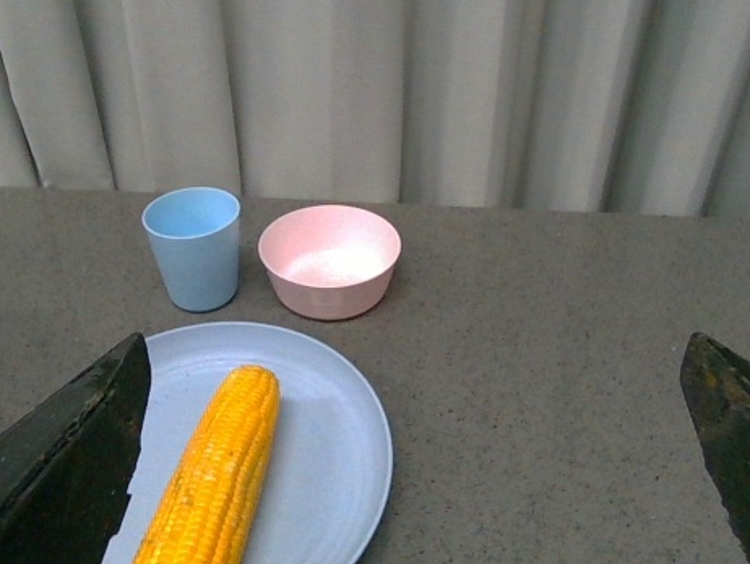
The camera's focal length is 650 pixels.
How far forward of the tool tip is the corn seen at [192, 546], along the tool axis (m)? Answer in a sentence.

Along where the gripper points, the separation between its tips and the corn seen at [192, 546] is 0.108 metres.

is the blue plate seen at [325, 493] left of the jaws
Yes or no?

Yes.

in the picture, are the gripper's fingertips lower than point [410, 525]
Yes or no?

No.

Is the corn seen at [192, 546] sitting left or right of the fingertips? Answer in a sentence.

Measured against the claw, the corn seen at [192, 546] lies left.

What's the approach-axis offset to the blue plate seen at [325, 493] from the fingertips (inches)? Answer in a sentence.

The axial distance from the jaws to the blue plate seen at [325, 493] is 6.8 inches.

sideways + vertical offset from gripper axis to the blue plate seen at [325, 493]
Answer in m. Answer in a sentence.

Move the gripper 0.023 metres to the left and 0.274 metres down.

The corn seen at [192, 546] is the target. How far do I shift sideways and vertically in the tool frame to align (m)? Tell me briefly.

It's 0.084 metres to the left and 0.226 metres down.

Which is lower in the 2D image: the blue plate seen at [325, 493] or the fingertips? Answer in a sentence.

In the 2D image, the blue plate seen at [325, 493] appears lower than the fingertips.

